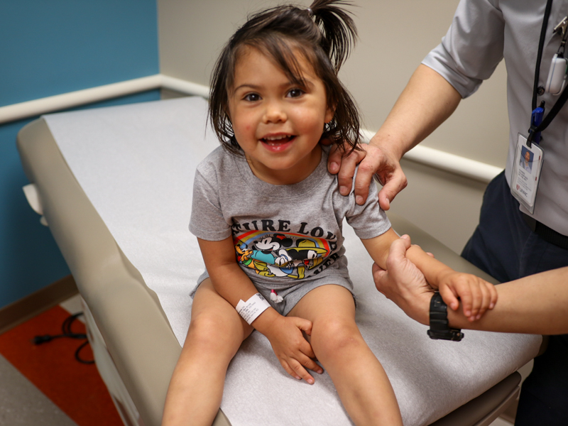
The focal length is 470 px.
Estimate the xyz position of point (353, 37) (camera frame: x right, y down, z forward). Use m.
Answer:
(0.12, -0.30, 0.80)

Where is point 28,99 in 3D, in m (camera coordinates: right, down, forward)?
(-0.87, -0.39, 1.56)

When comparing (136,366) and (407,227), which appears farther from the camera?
(407,227)

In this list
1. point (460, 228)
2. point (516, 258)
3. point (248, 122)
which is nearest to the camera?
point (248, 122)

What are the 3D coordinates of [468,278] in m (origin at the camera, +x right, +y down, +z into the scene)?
(0.26, 0.09, 0.67)

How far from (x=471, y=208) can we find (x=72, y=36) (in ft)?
4.74

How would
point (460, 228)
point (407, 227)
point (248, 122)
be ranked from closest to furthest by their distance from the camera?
1. point (248, 122)
2. point (407, 227)
3. point (460, 228)

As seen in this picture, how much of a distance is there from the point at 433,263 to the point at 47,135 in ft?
3.74

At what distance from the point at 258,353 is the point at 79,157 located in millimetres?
817

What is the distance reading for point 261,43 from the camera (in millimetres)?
690

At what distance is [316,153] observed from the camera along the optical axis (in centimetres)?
84

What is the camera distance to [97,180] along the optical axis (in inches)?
49.9

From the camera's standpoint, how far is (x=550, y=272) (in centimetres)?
66

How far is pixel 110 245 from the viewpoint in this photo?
1.04 metres

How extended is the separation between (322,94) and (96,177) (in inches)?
31.3

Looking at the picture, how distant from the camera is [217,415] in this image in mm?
714

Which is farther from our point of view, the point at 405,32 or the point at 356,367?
the point at 405,32

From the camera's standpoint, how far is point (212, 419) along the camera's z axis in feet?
2.30

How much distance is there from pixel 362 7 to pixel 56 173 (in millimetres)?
996

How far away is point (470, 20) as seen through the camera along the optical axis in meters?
0.92

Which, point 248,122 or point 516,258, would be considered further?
point 516,258

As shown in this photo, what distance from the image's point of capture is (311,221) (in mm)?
816

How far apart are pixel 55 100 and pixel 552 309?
160cm
